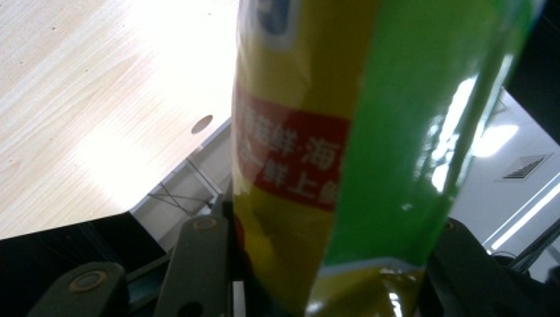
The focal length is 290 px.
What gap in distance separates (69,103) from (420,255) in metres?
0.311

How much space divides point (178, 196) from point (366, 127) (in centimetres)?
270.7

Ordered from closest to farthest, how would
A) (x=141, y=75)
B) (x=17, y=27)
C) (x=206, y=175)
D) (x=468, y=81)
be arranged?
(x=468, y=81), (x=17, y=27), (x=141, y=75), (x=206, y=175)

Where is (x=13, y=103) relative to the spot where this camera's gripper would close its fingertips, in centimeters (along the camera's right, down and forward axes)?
(-21.7, -5.0, 11.1)

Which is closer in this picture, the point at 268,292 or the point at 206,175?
the point at 268,292

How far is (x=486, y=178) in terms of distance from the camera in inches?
111.47

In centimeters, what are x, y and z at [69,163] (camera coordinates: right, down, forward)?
(-25.2, 0.6, 34.2)

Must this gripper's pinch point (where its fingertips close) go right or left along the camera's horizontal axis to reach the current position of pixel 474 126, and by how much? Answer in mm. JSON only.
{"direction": "right", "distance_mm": 26}

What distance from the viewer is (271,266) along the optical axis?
0.063 meters

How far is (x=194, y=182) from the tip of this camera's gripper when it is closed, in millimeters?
2625

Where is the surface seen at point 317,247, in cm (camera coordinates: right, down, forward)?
(0.8, 1.8, 5.8)

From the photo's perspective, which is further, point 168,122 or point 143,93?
point 168,122

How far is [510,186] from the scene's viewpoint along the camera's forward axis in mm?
2750

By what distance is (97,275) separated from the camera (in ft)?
0.203

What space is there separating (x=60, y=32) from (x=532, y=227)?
358.9 cm

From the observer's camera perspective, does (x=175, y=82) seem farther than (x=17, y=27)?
Yes

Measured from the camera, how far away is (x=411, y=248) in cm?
6.0

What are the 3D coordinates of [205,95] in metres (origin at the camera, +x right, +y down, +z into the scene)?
(-0.119, -0.100, 0.460)

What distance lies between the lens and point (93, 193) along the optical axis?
0.462 meters

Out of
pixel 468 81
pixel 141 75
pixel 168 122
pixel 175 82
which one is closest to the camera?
pixel 468 81

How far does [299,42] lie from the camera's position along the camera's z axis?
0.046 m

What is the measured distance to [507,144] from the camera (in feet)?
9.184

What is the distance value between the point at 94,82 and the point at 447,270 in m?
0.303

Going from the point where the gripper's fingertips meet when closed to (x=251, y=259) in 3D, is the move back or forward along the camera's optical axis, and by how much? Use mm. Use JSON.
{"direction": "back", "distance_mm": 45}

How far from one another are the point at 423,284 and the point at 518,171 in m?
3.514

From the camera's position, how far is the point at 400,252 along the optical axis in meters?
0.060

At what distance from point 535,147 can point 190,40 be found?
11.502 feet
